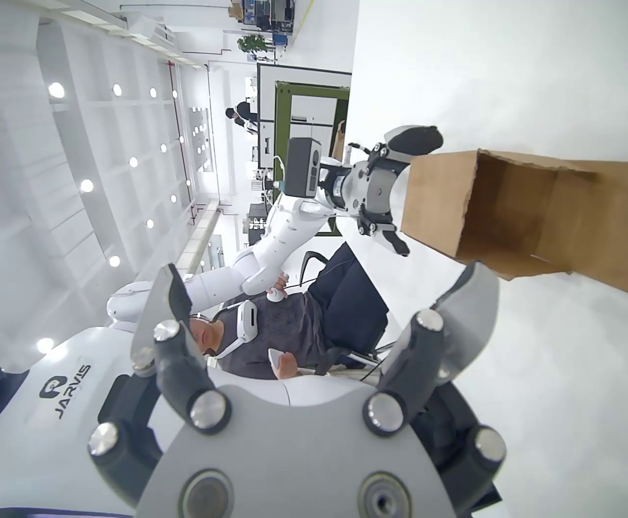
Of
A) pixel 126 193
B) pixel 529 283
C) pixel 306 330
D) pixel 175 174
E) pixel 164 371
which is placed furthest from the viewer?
pixel 175 174

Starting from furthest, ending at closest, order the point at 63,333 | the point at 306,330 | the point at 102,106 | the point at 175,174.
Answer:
the point at 175,174
the point at 102,106
the point at 63,333
the point at 306,330

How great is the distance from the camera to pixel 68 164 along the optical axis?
3.75m

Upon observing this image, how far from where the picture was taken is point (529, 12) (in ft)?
0.55

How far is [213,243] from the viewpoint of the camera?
6.18 meters

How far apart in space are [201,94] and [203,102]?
188 mm

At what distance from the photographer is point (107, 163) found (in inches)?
174.01

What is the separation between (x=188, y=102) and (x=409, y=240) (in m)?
7.63

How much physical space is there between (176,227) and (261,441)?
7334 millimetres

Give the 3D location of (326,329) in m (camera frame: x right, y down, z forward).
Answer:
(0.076, 0.326, 0.879)

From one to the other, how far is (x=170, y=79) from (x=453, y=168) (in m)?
8.17

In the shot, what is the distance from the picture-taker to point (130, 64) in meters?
4.74

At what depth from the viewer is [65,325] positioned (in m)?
3.58

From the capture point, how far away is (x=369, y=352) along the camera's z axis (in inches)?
33.35

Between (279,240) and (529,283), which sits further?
(279,240)

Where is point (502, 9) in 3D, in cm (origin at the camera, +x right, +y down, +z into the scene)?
(18.8, -22.1, 19.0)

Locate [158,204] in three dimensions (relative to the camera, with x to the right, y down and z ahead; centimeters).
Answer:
(-376.6, -100.2, 590.8)

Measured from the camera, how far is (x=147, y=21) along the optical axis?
4051mm

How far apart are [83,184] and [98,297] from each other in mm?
2117

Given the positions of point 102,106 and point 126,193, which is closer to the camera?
point 102,106

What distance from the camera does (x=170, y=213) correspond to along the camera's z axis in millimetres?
6372

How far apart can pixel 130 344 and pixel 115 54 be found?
6.59 m

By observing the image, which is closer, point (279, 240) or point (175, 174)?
point (279, 240)
